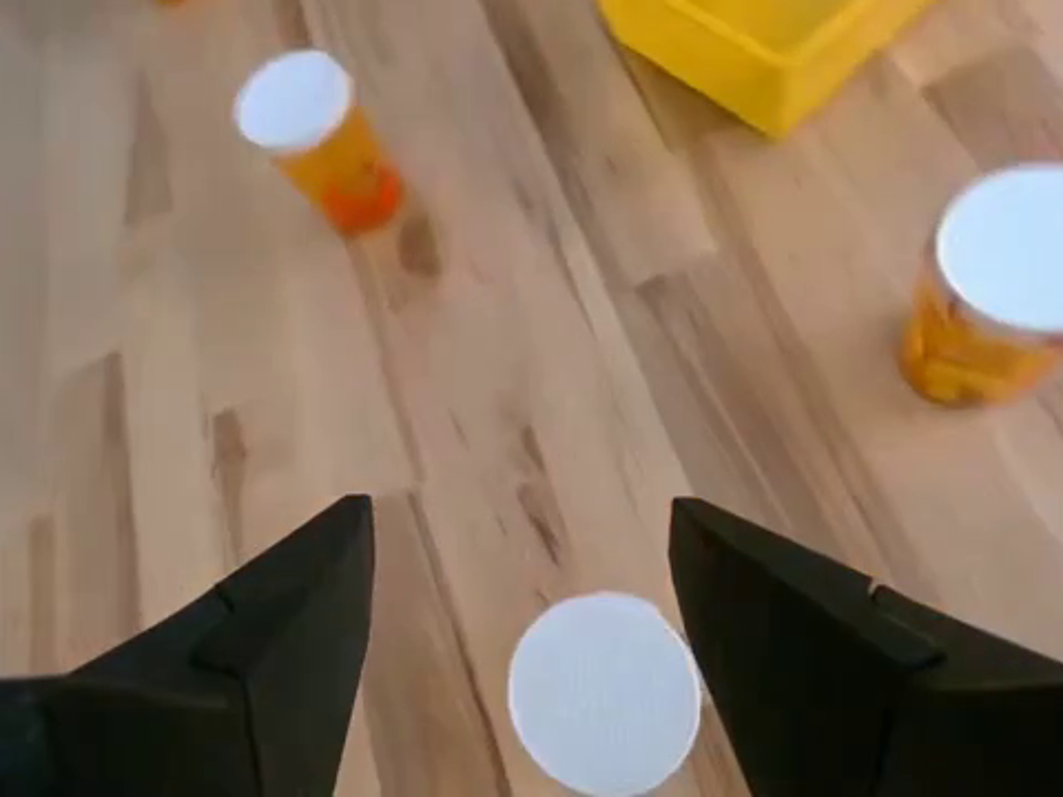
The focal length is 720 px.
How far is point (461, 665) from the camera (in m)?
0.243
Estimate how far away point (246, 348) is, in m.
0.319
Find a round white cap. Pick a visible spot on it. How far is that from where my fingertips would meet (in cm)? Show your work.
Where the fingertips would meet: at (535, 524), depth ~ 10.9 cm
Round white cap: at (297, 91), depth ~ 26.8 cm
Ahead = object depth - fingertip depth = 26.8 - 10.9 = 15.9 cm
Right of the fingertips ~ -7.3 cm
Down from the fingertips ~ -13.4 cm
Distance = sqrt(ahead**2 + right**2 + down**2) = sqrt(15.9**2 + (-7.3)**2 + (-13.4)**2) = 22.0 cm
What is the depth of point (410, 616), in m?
0.255
